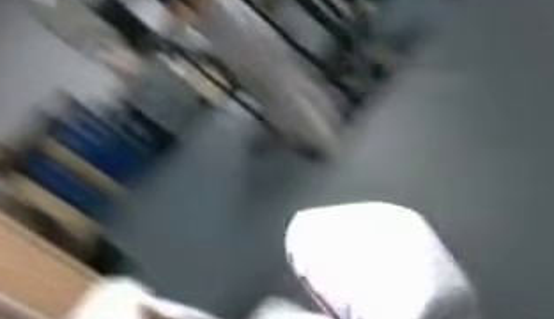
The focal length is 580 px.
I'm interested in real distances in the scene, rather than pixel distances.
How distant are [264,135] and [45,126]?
4.171 m

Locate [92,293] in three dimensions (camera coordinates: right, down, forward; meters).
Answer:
(-0.714, 0.530, 2.376)

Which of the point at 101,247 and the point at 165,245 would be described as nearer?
the point at 165,245

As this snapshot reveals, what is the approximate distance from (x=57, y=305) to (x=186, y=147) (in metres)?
3.702

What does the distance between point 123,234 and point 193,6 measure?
392.1 cm

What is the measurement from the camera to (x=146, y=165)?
733.2 centimetres

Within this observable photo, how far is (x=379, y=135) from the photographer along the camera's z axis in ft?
1.827

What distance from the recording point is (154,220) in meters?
5.181

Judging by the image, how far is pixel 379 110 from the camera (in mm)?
592

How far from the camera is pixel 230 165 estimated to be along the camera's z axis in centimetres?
432.7

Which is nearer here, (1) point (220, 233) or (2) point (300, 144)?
(2) point (300, 144)

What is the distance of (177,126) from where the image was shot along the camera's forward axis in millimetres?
6388

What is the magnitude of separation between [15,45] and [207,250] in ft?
15.050

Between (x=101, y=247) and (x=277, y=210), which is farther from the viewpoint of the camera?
(x=101, y=247)

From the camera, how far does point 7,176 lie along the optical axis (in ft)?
23.852

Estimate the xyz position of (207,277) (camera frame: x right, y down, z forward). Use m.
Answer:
(-0.373, 0.653, 3.258)

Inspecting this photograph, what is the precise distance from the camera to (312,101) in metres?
2.589

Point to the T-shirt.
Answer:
(377, 270)
